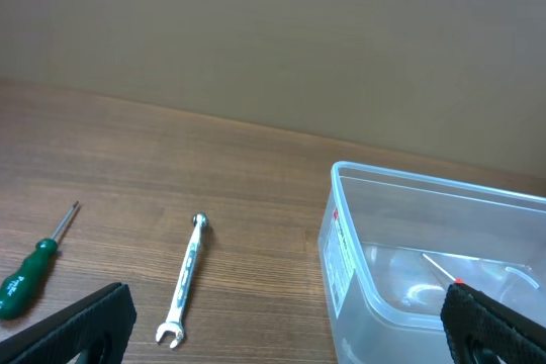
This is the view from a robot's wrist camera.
Prompt: If I tell someone standing where the camera is to look left of the wrench located at (172,325) to find the green screwdriver located at (19,287), is that correct advice? Return JSON.
Response: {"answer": "yes"}

Prompt: To centre the wrench located at (172,325), which direction would be counterproductive to pan, right or left? Return JSON.
Response: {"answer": "right"}

Prompt: Reading the picture like a line of English text, which of the green screwdriver located at (19,287) or the white label located at (341,267) would you reach last? Return JSON.
Response: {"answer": "the white label"}

Prompt: In a horizontally flipped print of this photo, which half, right or left, should you tell a friend to check for the part of the container located at (520,243)? Return JSON.
Response: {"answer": "left"}

